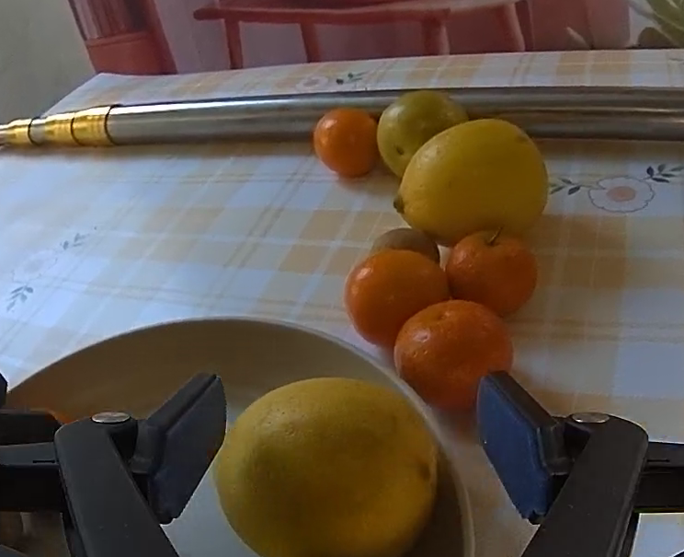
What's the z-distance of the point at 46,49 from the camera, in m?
About 1.227 metres.
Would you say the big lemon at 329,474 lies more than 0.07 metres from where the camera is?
Yes.
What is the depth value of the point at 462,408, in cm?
About 22.2 centimetres.
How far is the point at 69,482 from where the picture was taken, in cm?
About 7.7 centimetres.
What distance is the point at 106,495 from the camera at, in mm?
About 75 millimetres.
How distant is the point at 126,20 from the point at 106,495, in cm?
About 103.2 centimetres.
